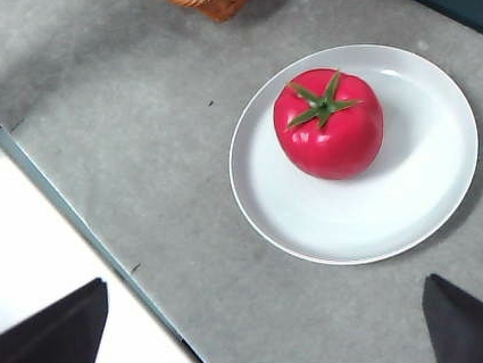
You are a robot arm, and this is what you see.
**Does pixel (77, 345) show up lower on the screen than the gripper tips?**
yes

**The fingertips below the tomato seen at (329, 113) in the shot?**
yes

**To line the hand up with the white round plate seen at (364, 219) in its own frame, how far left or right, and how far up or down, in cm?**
right 7.1; down 9.6

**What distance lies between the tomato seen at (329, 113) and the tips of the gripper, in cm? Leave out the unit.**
23.6

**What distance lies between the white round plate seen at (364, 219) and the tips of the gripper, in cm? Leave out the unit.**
25.7

